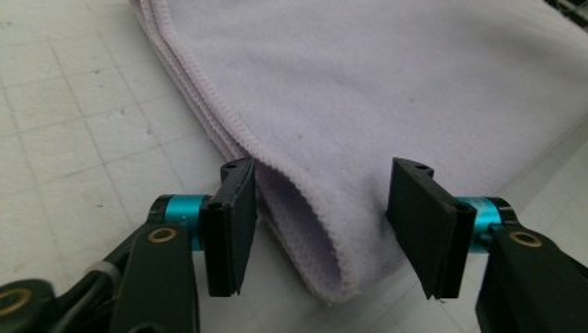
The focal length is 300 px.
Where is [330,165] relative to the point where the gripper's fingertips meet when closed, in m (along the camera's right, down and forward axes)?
(0.005, -0.008, 0.006)

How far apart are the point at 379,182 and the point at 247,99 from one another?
2.59 inches

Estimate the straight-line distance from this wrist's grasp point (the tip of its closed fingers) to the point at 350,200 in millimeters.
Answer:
13

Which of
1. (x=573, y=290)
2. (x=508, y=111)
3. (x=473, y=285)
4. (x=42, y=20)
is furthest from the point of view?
(x=508, y=111)

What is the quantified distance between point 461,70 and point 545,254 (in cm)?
18.7

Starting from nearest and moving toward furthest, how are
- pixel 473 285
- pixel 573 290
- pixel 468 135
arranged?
1. pixel 573 290
2. pixel 473 285
3. pixel 468 135

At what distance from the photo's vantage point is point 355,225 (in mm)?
99

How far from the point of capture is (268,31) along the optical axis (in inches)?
6.80

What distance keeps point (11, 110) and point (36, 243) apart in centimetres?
5.5

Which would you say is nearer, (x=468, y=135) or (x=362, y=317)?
(x=362, y=317)

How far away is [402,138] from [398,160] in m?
0.059

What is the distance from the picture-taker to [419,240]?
80mm

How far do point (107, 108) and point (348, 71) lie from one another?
124 millimetres

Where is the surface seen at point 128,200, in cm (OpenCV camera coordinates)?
(-5.7, 1.2, 10.2)

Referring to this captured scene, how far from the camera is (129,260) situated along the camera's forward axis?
6.0 centimetres

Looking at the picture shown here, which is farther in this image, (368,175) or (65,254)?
(368,175)

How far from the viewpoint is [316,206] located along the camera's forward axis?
92 mm

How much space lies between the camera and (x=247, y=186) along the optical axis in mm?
80

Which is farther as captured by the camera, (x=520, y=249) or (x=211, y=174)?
(x=211, y=174)

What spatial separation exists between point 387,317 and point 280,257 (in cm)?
4.4

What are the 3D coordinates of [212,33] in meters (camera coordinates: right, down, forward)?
(-0.041, -0.067, 0.152)

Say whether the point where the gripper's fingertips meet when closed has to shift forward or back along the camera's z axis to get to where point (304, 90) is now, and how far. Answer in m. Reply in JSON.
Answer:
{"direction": "forward", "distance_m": 0.041}

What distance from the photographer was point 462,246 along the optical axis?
6.9cm

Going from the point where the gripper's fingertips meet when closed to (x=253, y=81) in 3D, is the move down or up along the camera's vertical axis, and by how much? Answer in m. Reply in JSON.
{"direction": "up", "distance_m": 0.048}

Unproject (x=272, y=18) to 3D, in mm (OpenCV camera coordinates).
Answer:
(-13, -87, 177)

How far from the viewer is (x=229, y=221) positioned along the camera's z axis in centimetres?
6.7

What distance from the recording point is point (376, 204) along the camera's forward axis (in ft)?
0.361
